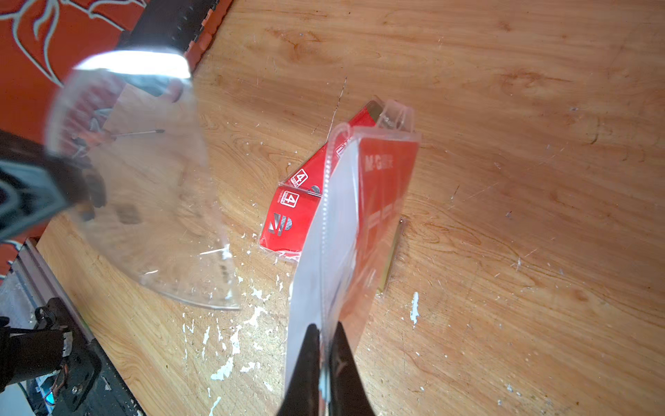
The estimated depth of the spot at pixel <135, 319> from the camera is 0.366 m.
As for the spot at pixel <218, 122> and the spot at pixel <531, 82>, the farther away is the spot at pixel <218, 122>.
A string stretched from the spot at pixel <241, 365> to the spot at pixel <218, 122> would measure 0.350 m.
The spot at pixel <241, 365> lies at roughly 0.289 m from the camera.
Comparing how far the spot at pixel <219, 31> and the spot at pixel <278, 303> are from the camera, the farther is the spot at pixel <219, 31>.
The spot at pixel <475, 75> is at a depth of 0.276 m.
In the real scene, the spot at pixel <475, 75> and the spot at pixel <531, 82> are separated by 0.054 m, point to point.
